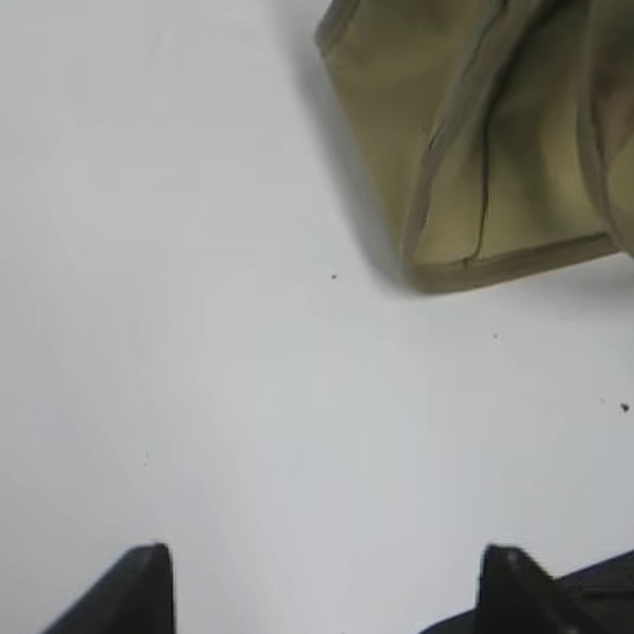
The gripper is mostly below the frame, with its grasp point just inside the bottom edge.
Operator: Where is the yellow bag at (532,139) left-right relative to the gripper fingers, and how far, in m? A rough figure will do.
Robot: Right: 0.09 metres
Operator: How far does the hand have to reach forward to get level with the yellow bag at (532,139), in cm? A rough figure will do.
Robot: Roughly 27 centimetres
